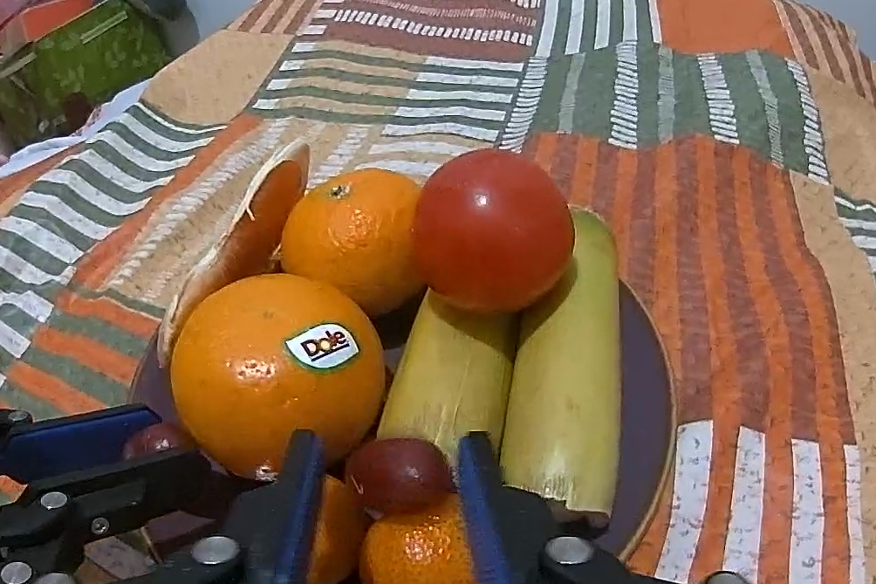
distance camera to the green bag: 1.149 m.
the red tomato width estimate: 0.047 m.
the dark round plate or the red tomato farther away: The dark round plate.
